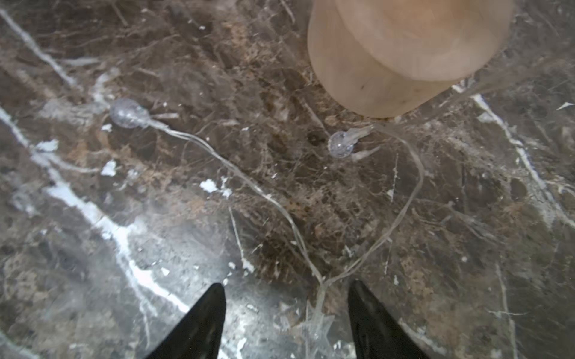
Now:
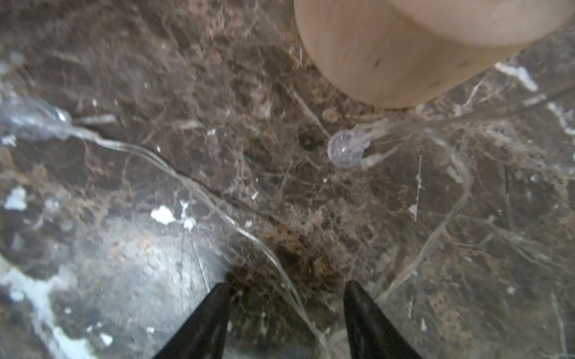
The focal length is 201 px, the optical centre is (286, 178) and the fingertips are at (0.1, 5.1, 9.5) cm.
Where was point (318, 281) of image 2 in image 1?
[317, 240]
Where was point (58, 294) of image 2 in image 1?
[133, 236]
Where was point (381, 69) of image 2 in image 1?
[366, 91]
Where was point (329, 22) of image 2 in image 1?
[331, 57]
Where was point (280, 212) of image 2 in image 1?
[291, 189]
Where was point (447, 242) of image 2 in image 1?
[415, 219]
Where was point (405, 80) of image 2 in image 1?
[382, 99]
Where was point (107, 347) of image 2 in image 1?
[165, 277]
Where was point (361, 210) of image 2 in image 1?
[351, 191]
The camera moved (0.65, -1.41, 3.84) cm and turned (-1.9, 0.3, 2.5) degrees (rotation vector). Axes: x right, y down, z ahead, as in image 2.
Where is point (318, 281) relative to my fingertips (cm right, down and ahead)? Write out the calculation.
Match in image 1: (317, 240)
Lens distortion: small
Without the rotation = (317, 240) rotated by (1.9, -0.3, -2.5) degrees = (318, 231)
Shift in y = 231 − 281 = -50 px
Pixels from centre = 231 − 178 = 53 px
Depth = (focal length × move down − pixels from centre × move ahead) / shift = (201 × (-1.41) − 53 × 3.84) / (-50) = (-283.41 − 203.52) / (-50) = -486.93 / (-50) = 9.7 cm
Right of the camera ≈ 1.6 cm
Down from the camera ≈ 4.6 cm
Offset = (right, down, depth) − fingertips = (1.6, 4.6, 9.7) − (0.1, 5.1, 9.5) = (1.5, -0.5, 0.2) cm
Would the fingertips close on that exact spot? yes
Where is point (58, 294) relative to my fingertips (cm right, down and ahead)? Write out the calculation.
Match in image 1: (133, 236)
Lens distortion: small
Without the rotation = (133, 236) rotated by (1.9, -0.3, -2.5) degrees = (135, 236)
Shift in x = 135 − 58 = 77 px
Pixels from centre = 135 − 286 = -151 px
Depth = (focal length × move right − pixels from centre × move ahead) / shift = (201 × 0.65 − (-151) × 3.84) / 77 = (130.65 − (-579.84)) / 77 = 710.49 / 77 = 9.2 cm
Right of the camera ≈ -10.5 cm
Down from the camera ≈ 5.0 cm
Offset = (right, down, depth) − fingertips = (-10.5, 5.0, 9.2) − (0.1, 5.1, 9.5) = (-10.6, -0.1, -0.3) cm
Would the fingertips close on that exact spot? no
